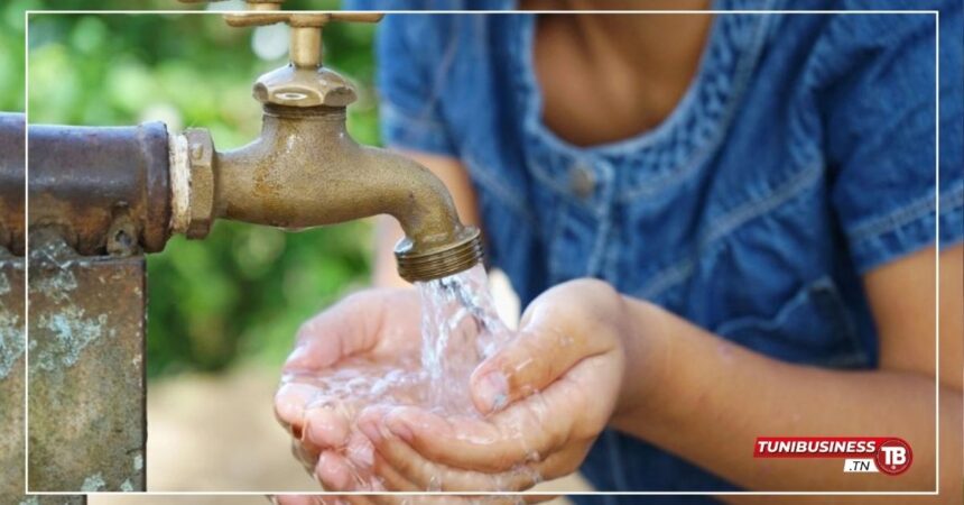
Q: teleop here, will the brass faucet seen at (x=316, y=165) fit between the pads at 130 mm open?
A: yep
